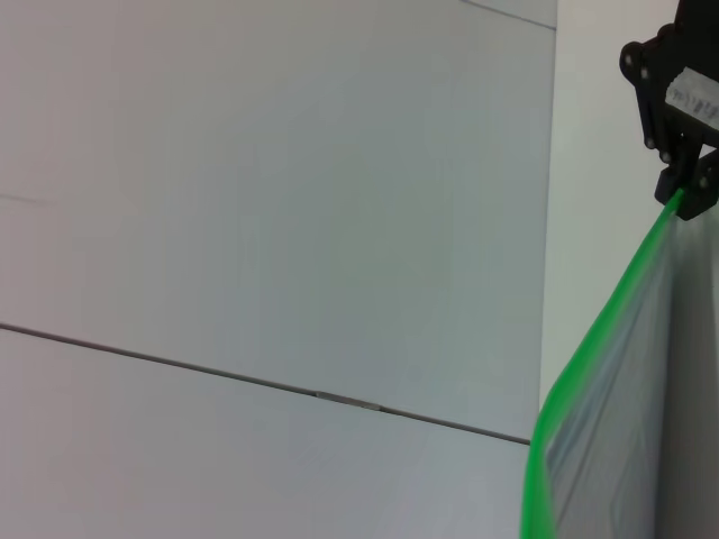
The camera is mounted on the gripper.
Find the distance between point (x=485, y=514) and the camera. (in inches) Tell me briefly.

18.0 inches, roughly.

I need the actual distance from point (x=172, y=490) to point (x=236, y=301), not the on-screen one. (in inches) Tell me briefly.

It comes to 5.0 inches.

Tell me if point (x=394, y=55) is nearer to the camera than 11 inches. (yes/no)

No.

please estimate depth for point (x=484, y=309)
(in inches) Tell me briefly.

20.0 inches from the camera.

